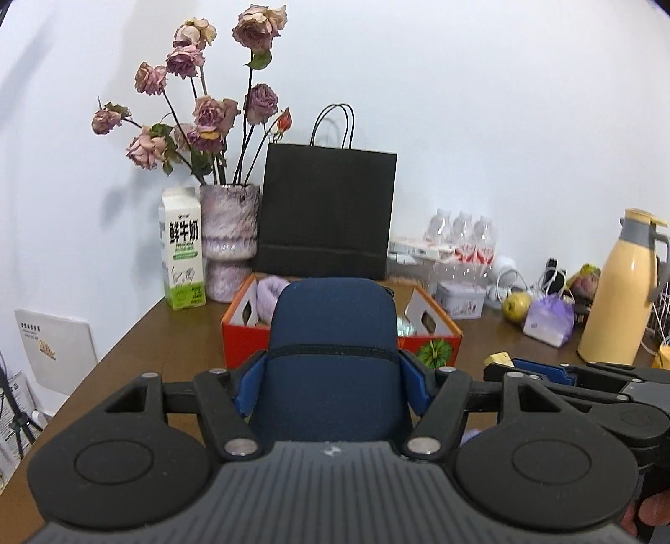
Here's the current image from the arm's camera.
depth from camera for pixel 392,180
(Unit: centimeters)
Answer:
57.4 cm
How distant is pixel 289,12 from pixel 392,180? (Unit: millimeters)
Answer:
505 mm
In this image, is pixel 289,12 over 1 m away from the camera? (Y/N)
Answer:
N
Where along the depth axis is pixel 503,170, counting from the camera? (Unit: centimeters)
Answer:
69.9 cm
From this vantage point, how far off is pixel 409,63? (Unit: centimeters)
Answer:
60.4 cm
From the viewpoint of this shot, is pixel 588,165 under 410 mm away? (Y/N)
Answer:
N
